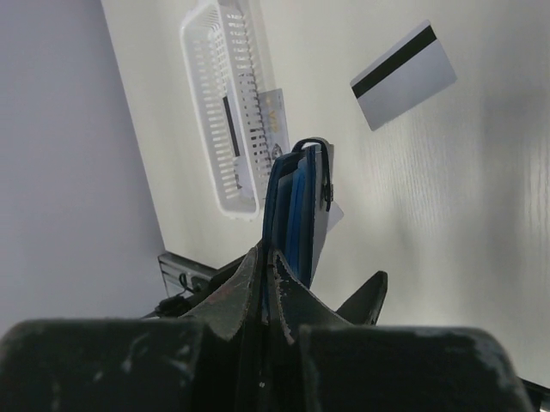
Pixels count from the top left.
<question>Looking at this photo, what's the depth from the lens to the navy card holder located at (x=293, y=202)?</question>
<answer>About 5.9 inches</answer>
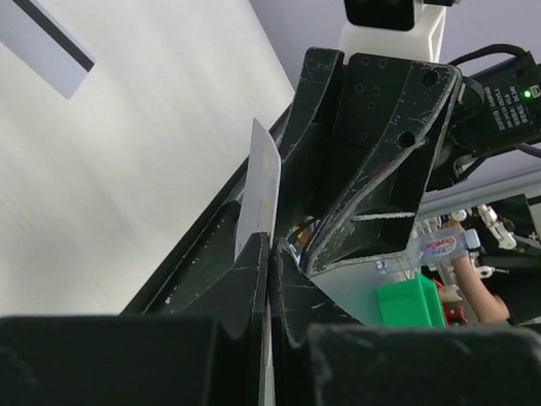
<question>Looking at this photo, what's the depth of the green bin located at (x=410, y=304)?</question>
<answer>About 26.2 inches</answer>
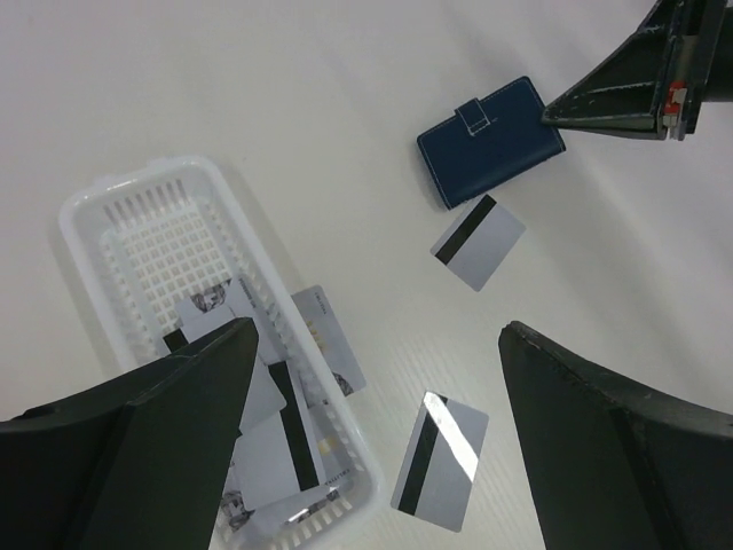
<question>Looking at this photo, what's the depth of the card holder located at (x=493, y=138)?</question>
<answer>About 14.5 inches</answer>
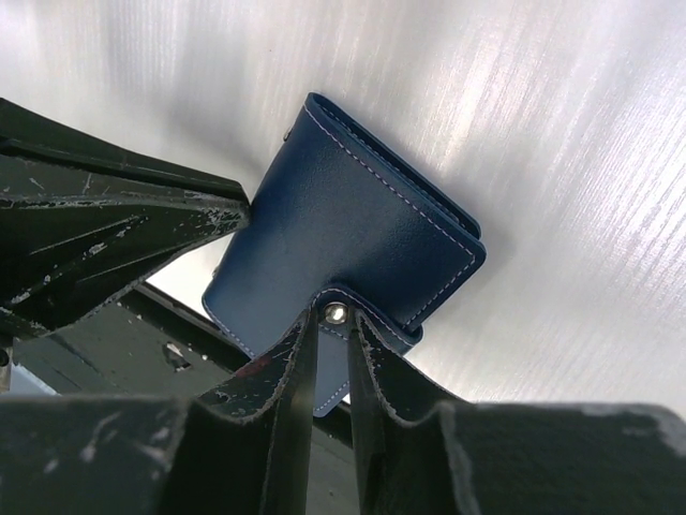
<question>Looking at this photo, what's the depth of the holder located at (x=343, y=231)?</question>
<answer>About 5.5 inches</answer>
